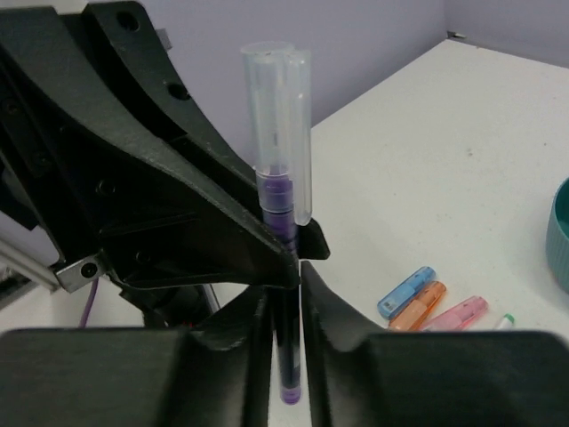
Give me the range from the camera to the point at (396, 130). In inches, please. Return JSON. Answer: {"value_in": 25.4}
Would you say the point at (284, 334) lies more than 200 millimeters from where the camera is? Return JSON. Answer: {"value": false}
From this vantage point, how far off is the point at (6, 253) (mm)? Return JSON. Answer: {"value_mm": 650}
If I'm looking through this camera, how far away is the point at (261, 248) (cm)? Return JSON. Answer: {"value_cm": 9.5}
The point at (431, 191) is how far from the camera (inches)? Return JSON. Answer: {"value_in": 20.7}
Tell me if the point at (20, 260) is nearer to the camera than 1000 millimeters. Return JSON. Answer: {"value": true}
